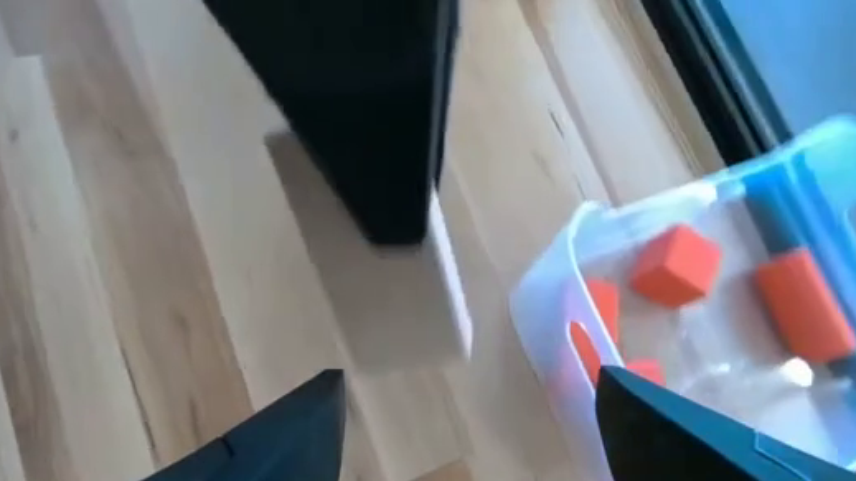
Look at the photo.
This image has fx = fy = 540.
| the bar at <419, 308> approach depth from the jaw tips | 1.3 in |
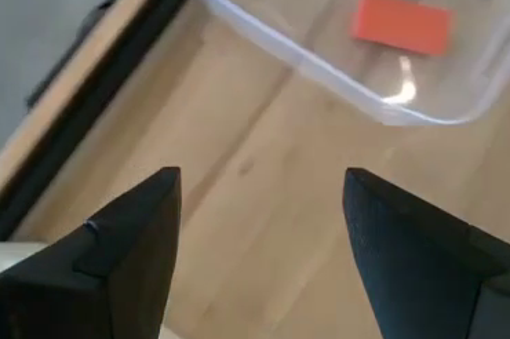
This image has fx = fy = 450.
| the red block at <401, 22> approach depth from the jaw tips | 8.3 in |
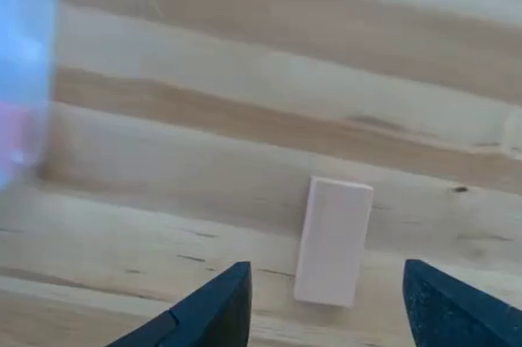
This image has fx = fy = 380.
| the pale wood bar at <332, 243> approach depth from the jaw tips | 3.6 in |
